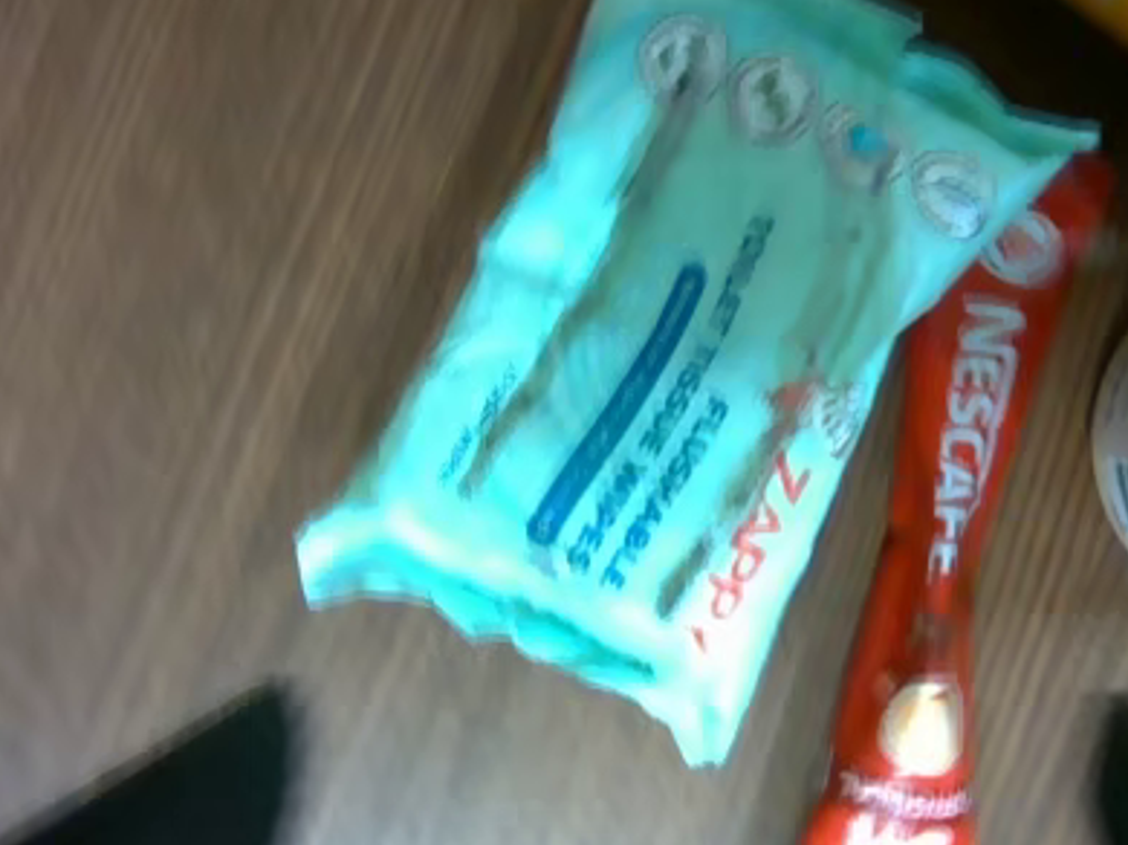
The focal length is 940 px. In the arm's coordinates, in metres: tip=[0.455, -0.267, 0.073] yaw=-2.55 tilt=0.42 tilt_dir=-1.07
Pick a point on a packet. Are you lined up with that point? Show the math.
Packet: at (791, 166)
Where the gripper would land: (681, 609)
Offset right in the picture ≈ 0.017 m
Offset up in the picture ≈ 0.070 m
Picture right, in the arm's axes = (cos(yaw), sin(yaw)) = (cos(-2.55), sin(-2.55)) = (-0.830, -0.558)
Picture up, in the arm's axes = (-sin(yaw), cos(yaw)) = (0.558, -0.830)
Move = offset right × picture right + offset up × picture up = 0.017 × (-0.830, -0.558) + 0.070 × (0.558, -0.830) = (0.025, -0.068) m
Goal = tip + move = (0.455, -0.267) + (0.025, -0.068) = (0.480, -0.335) m
Length of the move = √(0.025² + (-0.068)²) = 0.072 m
Lined up (within 0.02 m)? 0.072 ≥ 0.02, so no
